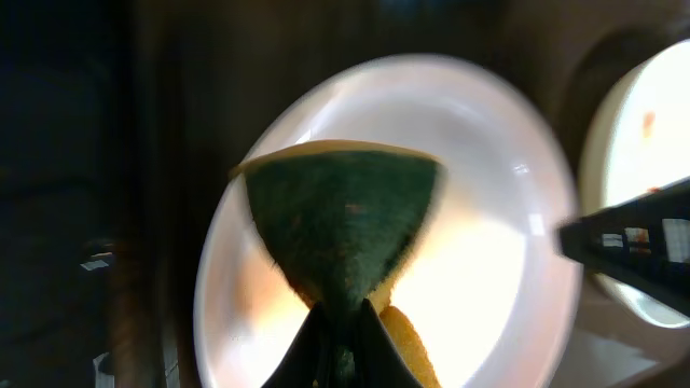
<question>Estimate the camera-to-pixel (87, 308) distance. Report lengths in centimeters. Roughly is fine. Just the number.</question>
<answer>11</answer>
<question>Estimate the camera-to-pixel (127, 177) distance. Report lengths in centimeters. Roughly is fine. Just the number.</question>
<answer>12</answer>
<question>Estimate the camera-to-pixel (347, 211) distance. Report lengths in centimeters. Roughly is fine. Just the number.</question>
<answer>9</answer>
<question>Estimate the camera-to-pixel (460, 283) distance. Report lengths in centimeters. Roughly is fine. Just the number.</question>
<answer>18</answer>
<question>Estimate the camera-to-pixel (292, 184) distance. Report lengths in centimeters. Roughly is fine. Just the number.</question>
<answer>9</answer>
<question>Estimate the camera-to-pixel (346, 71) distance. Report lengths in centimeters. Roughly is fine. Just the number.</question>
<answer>15</answer>
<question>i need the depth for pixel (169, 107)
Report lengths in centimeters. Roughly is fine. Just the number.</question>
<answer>12</answer>
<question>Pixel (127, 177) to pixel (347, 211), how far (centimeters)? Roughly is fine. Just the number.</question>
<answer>8</answer>
